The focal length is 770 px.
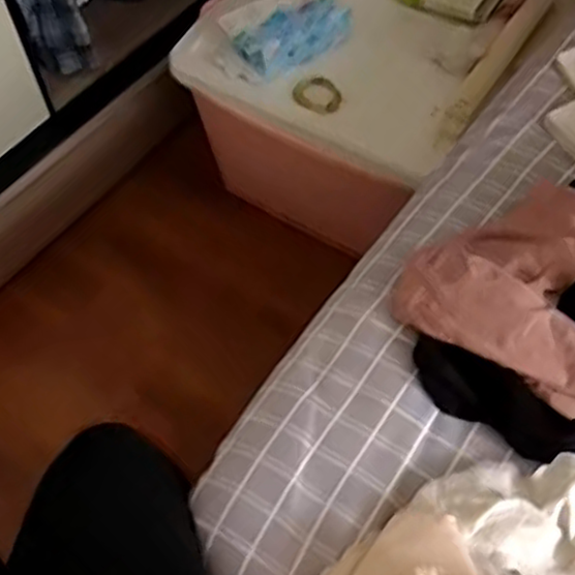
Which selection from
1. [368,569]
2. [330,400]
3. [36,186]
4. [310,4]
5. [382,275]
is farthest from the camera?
[36,186]

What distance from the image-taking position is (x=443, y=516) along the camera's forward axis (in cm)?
57.4

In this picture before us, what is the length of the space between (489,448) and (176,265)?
79.4cm

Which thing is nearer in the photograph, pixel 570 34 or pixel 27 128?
pixel 570 34

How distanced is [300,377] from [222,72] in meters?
0.670

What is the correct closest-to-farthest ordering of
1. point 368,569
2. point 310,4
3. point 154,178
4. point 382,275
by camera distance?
1. point 368,569
2. point 382,275
3. point 310,4
4. point 154,178

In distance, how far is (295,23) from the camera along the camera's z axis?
117.3 cm

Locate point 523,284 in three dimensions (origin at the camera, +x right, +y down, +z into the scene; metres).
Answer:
(0.205, -0.002, 0.664)

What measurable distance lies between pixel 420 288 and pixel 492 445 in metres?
0.154

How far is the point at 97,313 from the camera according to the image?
1292 mm

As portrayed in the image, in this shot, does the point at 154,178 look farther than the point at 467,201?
Yes

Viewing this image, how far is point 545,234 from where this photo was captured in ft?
2.240

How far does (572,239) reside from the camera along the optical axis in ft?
2.193

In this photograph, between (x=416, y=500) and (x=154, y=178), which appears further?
(x=154, y=178)

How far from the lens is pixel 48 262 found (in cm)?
138.2

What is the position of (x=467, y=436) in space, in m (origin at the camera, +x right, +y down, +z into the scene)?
(0.154, 0.128, 0.648)

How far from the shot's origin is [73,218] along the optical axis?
140.3 centimetres

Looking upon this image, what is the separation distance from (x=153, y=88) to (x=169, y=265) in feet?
1.183

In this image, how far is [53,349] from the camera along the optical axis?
1260 mm

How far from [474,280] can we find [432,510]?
206mm

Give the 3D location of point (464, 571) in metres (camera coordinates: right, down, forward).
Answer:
(0.131, 0.210, 0.557)

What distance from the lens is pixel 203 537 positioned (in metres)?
0.594

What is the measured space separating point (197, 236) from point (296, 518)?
808 millimetres
